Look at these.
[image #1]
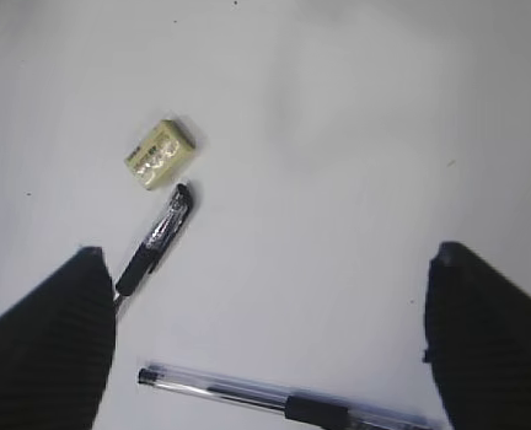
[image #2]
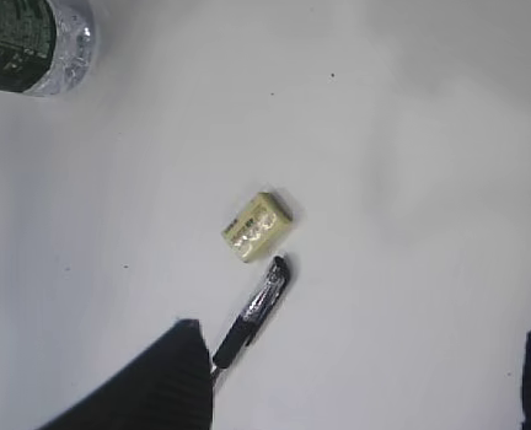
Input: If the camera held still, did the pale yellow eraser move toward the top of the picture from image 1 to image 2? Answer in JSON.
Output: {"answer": "no"}
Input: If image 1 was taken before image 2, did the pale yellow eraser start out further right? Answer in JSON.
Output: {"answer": "no"}
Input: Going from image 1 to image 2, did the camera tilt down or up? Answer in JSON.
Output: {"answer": "up"}
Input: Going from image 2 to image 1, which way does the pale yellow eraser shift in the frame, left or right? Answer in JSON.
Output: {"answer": "left"}
